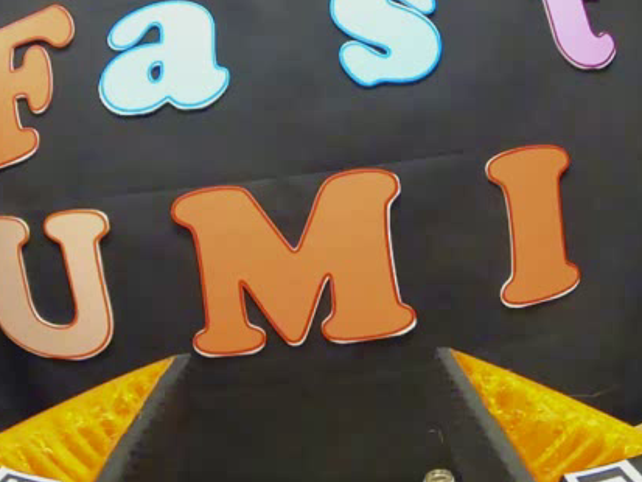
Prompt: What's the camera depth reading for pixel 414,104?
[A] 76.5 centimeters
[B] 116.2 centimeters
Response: A

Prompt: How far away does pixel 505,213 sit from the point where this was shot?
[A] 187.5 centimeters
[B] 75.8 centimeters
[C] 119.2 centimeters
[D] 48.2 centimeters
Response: B

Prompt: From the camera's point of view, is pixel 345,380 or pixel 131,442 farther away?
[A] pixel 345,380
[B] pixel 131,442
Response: A

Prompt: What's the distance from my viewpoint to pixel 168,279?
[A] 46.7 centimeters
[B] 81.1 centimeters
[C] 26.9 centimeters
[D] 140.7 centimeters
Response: B

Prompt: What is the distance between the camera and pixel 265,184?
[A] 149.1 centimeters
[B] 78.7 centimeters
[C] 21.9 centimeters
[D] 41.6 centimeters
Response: B

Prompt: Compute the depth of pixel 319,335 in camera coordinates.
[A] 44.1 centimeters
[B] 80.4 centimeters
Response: B

